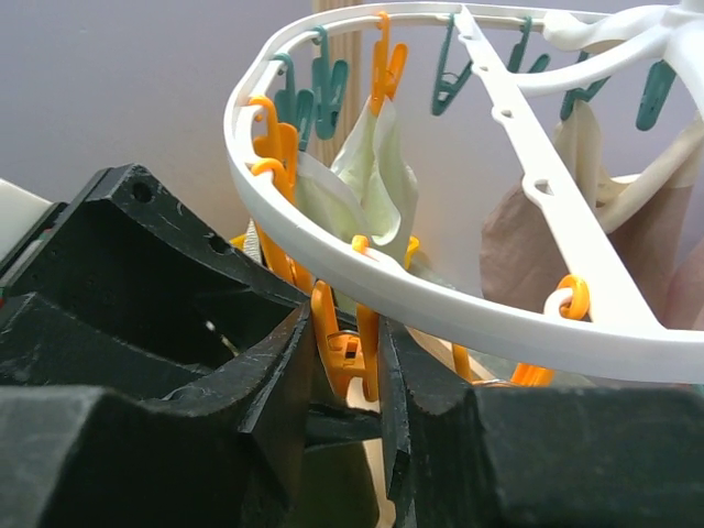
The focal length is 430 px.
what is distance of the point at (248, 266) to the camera 16.4cm.
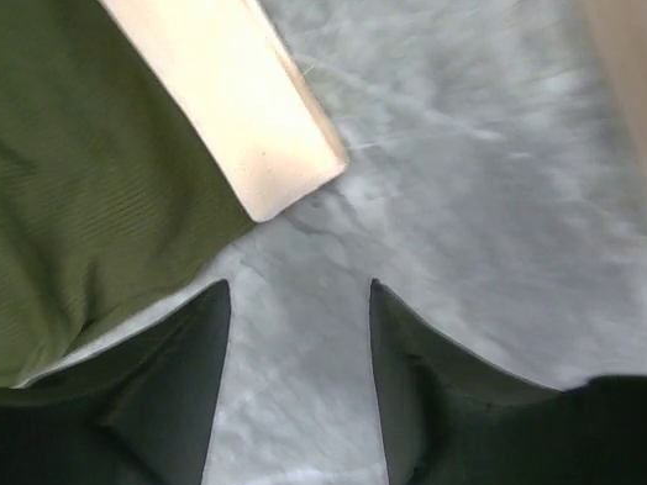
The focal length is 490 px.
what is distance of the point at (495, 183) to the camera 19.3cm.
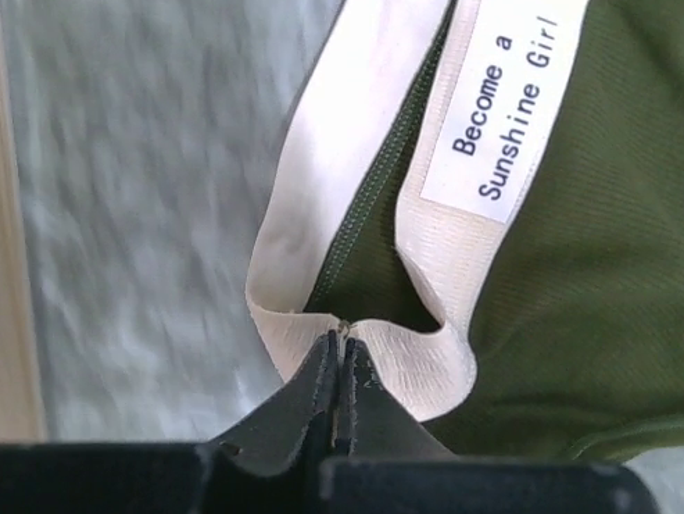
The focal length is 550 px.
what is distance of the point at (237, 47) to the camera 16.4cm.
